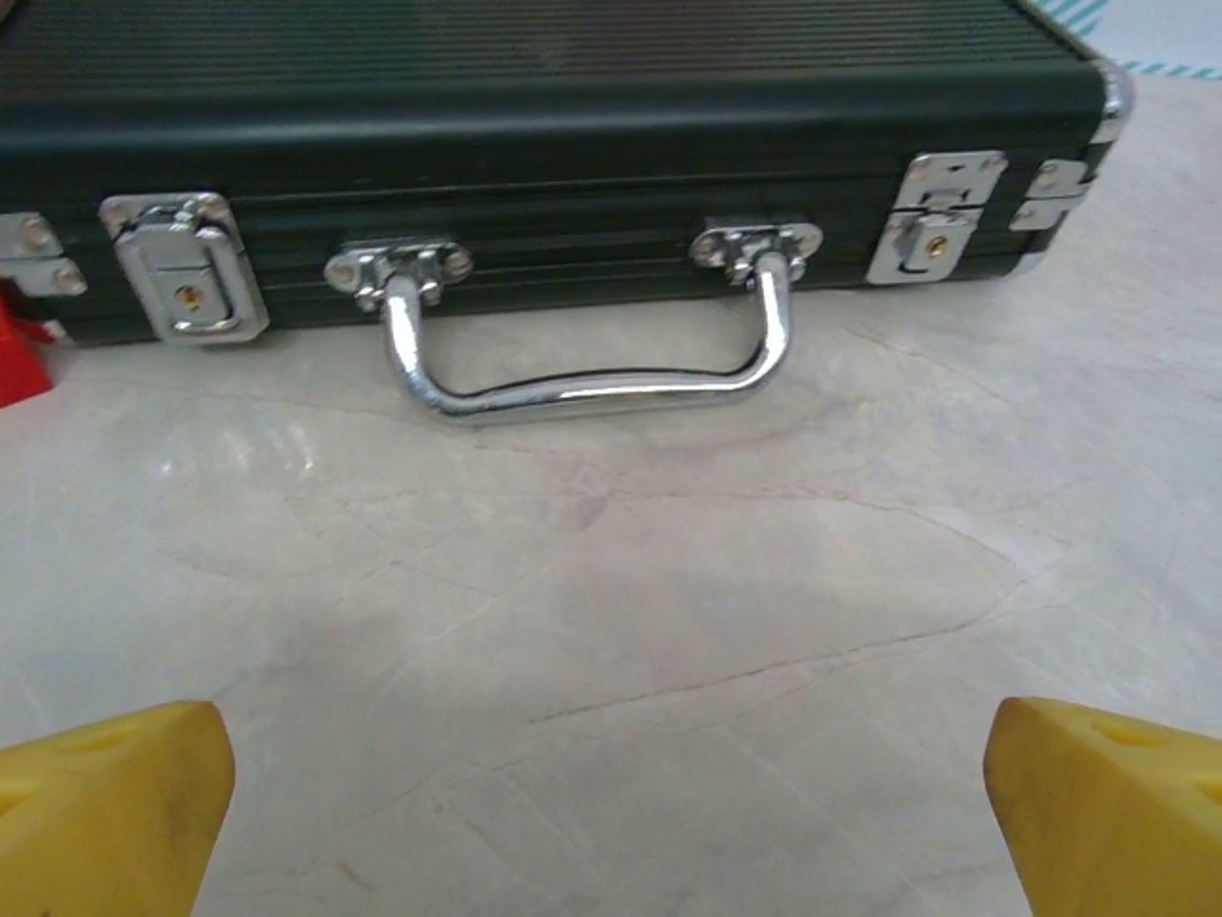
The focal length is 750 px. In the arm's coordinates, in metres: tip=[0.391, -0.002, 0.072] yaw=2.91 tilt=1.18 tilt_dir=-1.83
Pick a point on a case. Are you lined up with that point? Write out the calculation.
Case: pixel (573, 115)
Where the gripper would land if lowered straight down: (585, 858)
Error right in the image: about -0.007 m
Error up in the image: about 0.140 m
Image right, in the arm's axes = (cos(yaw), sin(yaw)) = (cos(2.91), sin(2.91)) = (-0.973, 0.230)
Image up, in the arm's axes = (-sin(yaw), cos(yaw)) = (-0.230, -0.973)
Move = error right * image right + error up * image up = -0.007 * (-0.973, 0.230) + 0.140 * (-0.230, -0.973) = (-0.025, -0.138) m
Goal = tip + move = (0.391, -0.002) + (-0.025, -0.138) = (0.366, -0.140) m
Length of the move = sqrt((-0.025)^2 + (-0.138)^2) = 0.140 m
Lined up (within 0.02 m)? 0.140 >= 0.02, so no
